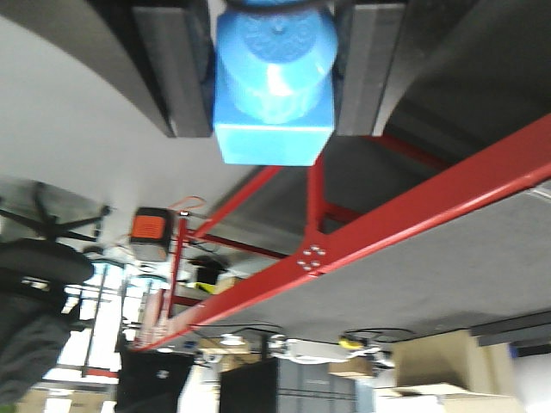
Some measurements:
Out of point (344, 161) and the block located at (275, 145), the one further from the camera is point (344, 161).
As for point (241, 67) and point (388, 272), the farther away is point (388, 272).
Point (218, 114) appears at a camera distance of 0.11 m.
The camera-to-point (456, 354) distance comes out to 1.69 m.
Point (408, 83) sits 0.09 m from the camera.
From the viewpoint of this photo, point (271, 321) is 1.76 m away.
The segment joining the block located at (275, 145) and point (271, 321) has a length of 1.70 m.
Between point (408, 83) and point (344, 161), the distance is 1.97 m.
